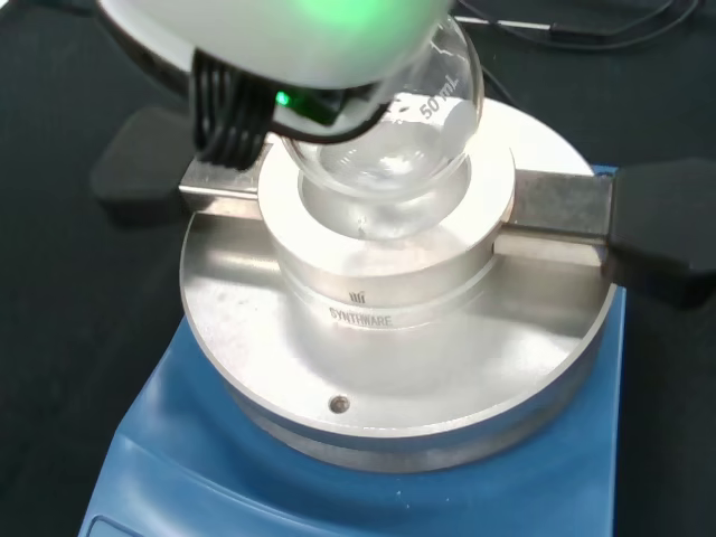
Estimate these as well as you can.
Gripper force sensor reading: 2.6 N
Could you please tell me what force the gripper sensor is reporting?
The gripper force sensor is reporting 2.6 N.

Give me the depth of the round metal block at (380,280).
About 189 millimeters

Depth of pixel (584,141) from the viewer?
About 372 millimeters

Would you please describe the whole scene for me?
A blue device stands on a dark surface, with a round silver metal block marked "SYNTHWARE" on top of it and a black handle on either side. A clear glass flask is at the opening in the middle of the block. Part of a white gripper with a green glow reaches in from the top, and a dark cable lies in the background.

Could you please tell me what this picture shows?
It shows a round-bottomed glass flask at a round metal block with black handles, which sits on a blue device.

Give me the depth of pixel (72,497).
About 274 millimeters

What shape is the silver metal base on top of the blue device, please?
The silver metal base is round.

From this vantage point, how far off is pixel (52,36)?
About 462 millimeters

